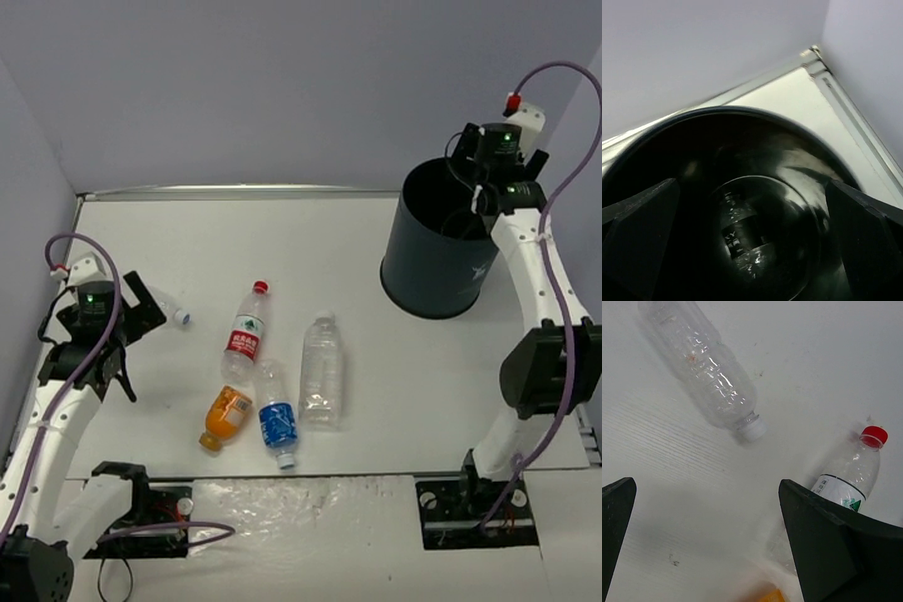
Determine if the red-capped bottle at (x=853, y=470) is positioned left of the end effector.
nope

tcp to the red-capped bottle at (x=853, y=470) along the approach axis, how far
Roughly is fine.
about 10cm

